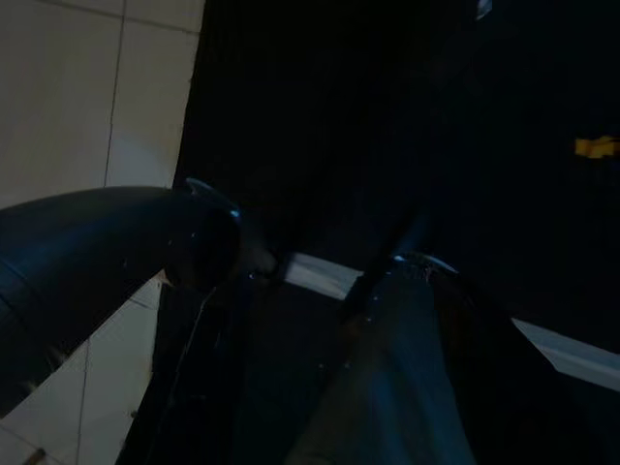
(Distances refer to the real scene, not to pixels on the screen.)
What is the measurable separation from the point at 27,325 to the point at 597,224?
59.0 cm

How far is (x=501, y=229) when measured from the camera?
21.08 inches

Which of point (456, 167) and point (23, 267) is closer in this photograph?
point (23, 267)

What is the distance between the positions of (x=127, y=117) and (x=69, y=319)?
2.094 ft

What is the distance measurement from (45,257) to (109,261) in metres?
0.038

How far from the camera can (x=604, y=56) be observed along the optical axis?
0.483 m

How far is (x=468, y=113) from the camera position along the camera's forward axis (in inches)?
21.15

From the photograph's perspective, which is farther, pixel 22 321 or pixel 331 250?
pixel 331 250

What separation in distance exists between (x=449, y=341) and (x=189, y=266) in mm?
273

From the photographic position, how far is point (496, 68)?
1.711ft

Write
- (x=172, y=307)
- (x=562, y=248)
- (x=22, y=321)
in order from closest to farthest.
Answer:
(x=22, y=321) → (x=562, y=248) → (x=172, y=307)

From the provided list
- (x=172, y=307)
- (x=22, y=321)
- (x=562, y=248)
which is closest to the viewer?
(x=22, y=321)

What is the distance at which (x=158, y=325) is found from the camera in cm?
80.4

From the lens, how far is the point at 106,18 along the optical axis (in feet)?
2.454

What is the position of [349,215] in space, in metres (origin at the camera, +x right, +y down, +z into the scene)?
(0.060, -0.018, 0.606)

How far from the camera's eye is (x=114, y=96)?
75.2 cm

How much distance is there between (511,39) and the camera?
0.513 meters

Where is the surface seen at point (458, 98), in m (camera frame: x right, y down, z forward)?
(0.204, -0.178, 0.540)

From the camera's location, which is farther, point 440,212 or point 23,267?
point 440,212

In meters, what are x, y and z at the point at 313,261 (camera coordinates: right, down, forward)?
(0.005, 0.055, 0.642)

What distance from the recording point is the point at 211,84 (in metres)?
0.666

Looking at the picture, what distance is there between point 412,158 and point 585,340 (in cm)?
33.8

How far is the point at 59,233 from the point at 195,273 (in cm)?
14.2
